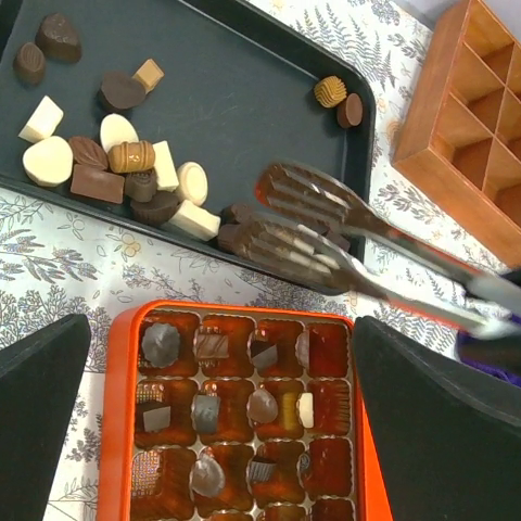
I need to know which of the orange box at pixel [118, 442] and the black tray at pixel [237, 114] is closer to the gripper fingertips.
the orange box
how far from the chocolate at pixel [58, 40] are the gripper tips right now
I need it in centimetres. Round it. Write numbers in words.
twenty-nine centimetres
